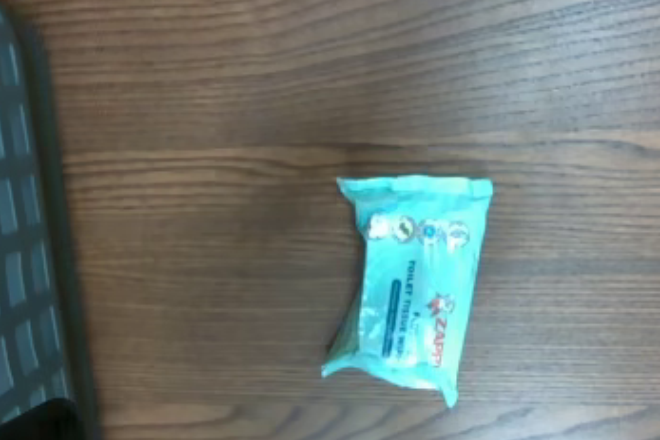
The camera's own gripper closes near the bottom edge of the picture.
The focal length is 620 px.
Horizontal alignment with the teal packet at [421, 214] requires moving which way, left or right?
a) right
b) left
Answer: a
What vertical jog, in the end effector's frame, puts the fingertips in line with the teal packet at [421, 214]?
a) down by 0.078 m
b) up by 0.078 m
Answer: a
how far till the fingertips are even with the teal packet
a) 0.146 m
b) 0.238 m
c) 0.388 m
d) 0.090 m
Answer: b
